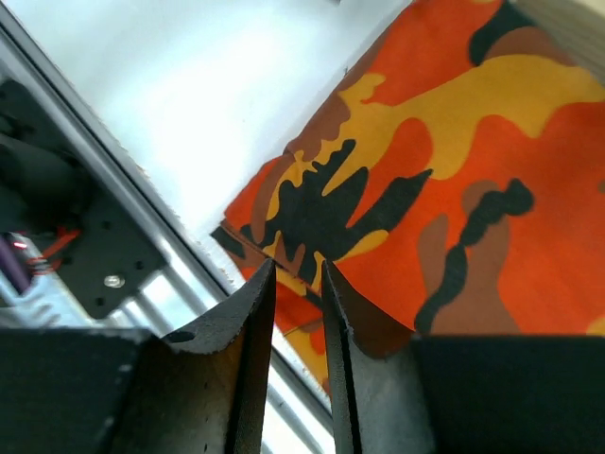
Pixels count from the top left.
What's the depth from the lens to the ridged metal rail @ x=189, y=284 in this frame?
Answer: 10.7 inches from the camera.
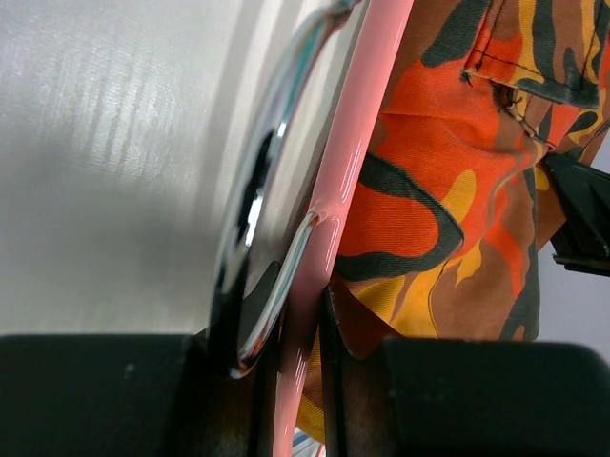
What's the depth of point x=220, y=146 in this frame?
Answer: 4.6 inches from the camera.
